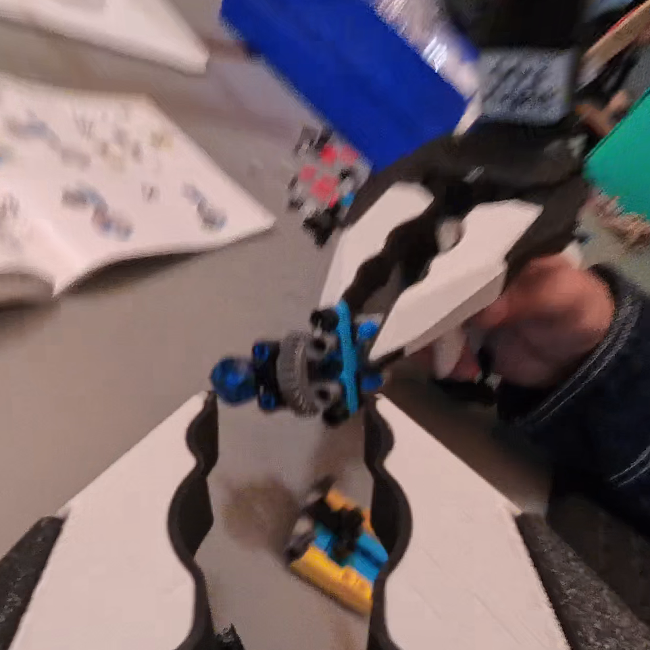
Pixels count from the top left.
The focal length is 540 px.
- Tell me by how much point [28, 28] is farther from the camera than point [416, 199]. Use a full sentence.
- Relative to point [416, 199], point [28, 28] is further back by 14.1 cm.
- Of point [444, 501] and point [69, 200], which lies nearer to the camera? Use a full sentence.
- Between point [444, 501] and point [69, 200], the one that comes first in depth is point [444, 501].
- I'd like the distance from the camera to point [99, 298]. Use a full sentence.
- The image puts point [99, 298] at a depth of 25.5 cm.
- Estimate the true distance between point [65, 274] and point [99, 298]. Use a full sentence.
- Between point [65, 274] and point [99, 298], the distance is 1.8 cm.
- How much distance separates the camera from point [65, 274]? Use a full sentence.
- The range from the camera to point [65, 274] is 24.2 cm.
